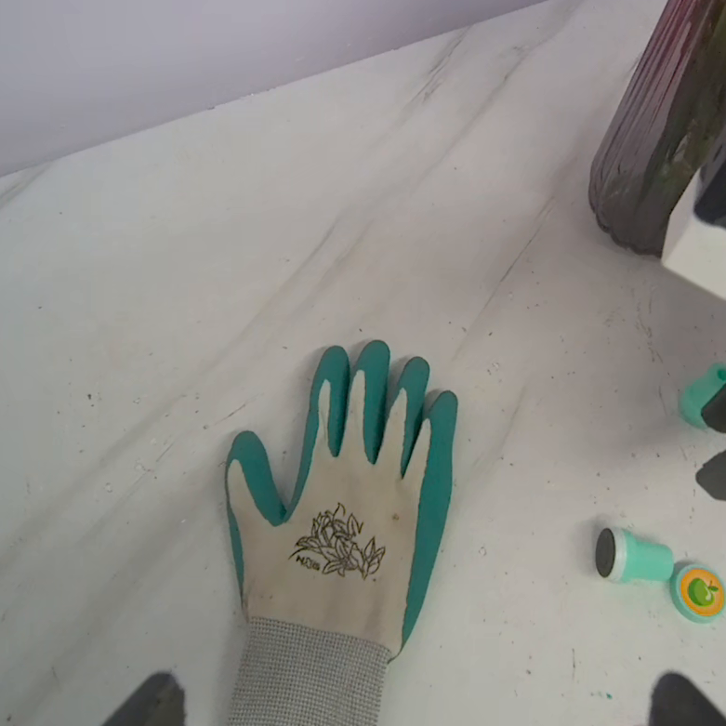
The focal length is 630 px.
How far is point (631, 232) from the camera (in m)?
0.43
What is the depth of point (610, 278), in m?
0.44
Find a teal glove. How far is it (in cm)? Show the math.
Location: (331, 559)
Opposite edges: (232, 552), (424, 597)
Span in pixels = √((424 − 232)² + (597 − 552)²) = 197 px
Real span ≈ 10.2 cm
Distance = focal length × real span / span in pixels = 630 × 10.2 / 197 = 32.6 cm
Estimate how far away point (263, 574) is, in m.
0.32
